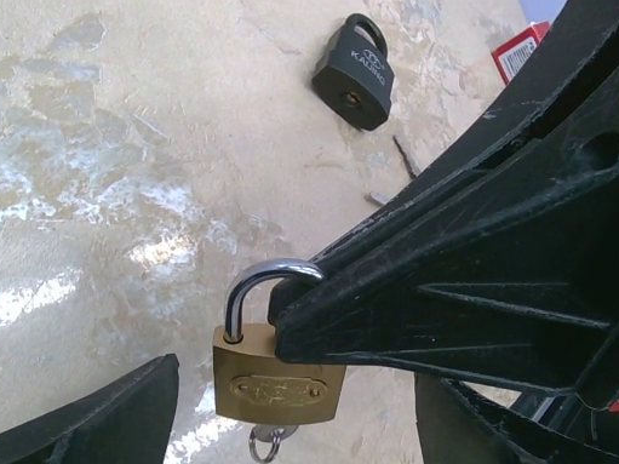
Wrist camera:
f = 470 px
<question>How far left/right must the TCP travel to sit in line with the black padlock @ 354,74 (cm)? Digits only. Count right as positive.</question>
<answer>3.2</answer>
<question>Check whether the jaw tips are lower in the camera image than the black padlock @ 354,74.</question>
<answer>yes</answer>
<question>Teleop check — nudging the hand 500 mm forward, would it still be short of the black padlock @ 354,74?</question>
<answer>no</answer>
